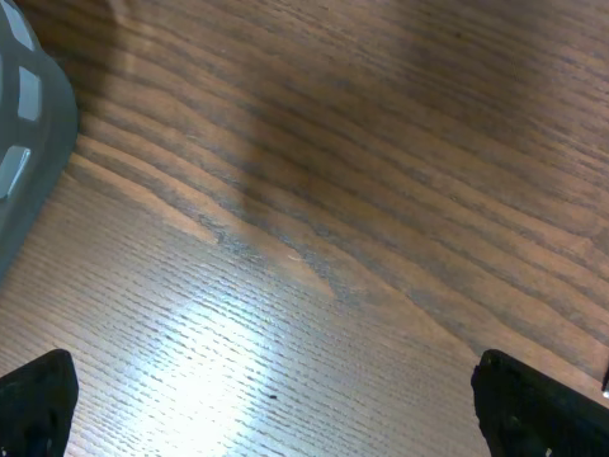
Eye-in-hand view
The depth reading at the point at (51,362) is 82 millimetres.
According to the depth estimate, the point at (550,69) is 187 millimetres from the camera.
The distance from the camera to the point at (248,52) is 189 millimetres.
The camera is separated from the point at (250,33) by 188 millimetres.
